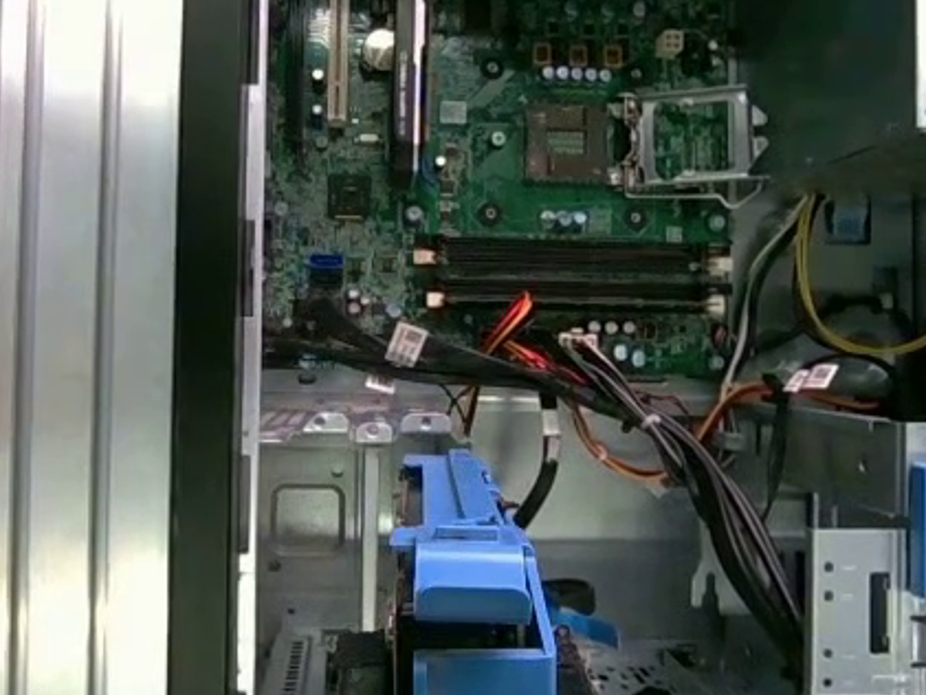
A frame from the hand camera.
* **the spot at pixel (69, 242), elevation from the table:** 0 centimeters
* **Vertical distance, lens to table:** 45 centimeters
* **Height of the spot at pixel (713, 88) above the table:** 3 centimeters
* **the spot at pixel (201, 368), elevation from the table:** 17 centimeters
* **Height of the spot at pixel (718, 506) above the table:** 10 centimeters
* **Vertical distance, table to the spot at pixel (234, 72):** 17 centimeters
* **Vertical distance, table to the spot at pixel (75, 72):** 0 centimeters
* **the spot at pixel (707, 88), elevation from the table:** 2 centimeters
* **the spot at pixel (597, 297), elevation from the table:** 2 centimeters
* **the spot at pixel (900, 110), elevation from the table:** 14 centimeters
